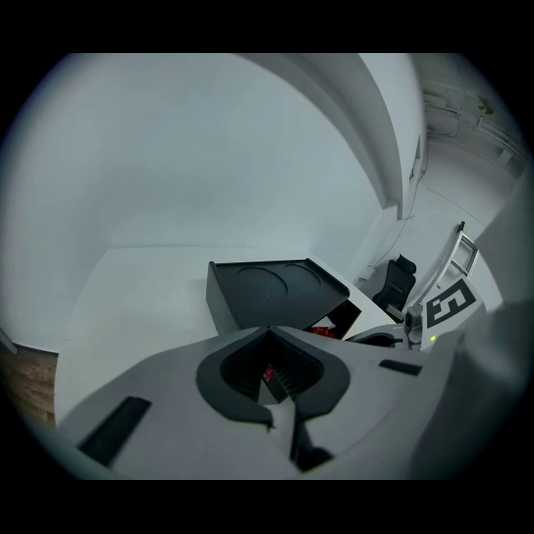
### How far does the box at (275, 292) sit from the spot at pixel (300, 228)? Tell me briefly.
roughly 43cm

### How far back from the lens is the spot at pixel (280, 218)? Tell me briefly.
Roughly 45cm from the viewpoint.

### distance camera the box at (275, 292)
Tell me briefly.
19cm, roughly.

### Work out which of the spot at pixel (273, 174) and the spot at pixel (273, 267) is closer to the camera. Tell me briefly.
the spot at pixel (273, 267)

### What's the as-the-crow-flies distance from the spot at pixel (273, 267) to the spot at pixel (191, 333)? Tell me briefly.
My estimate is 18cm.

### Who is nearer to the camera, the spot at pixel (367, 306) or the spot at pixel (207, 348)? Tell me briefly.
The spot at pixel (207, 348) is the nearer one.

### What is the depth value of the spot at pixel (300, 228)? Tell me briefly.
53cm.

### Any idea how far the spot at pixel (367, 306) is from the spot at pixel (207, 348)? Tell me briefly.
They're about 50cm apart.

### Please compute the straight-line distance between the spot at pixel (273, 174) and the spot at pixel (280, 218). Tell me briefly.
Roughly 16cm.

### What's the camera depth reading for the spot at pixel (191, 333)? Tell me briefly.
That's 15cm.

